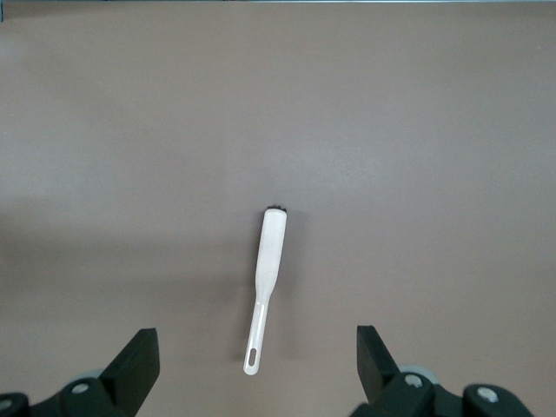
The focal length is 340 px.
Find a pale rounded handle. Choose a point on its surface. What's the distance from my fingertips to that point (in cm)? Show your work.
Where the fingertips would meet: pixel (258, 332), depth ≈ 16.4 cm
Pale rounded handle: pixel (252, 362), depth ≈ 60.9 cm
Ahead = object depth − fingertip depth = 60.9 − 16.4 = 44.5 cm
Right of the fingertips ≈ -4.0 cm
Down from the fingertips ≈ 21.8 cm
Total distance = √(ahead² + right² + down²) = √(44.5² + (-4.0)² + 21.8²) = 49.7 cm
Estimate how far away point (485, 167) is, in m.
0.618
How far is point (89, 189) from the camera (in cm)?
62.7
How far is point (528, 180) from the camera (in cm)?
61.8
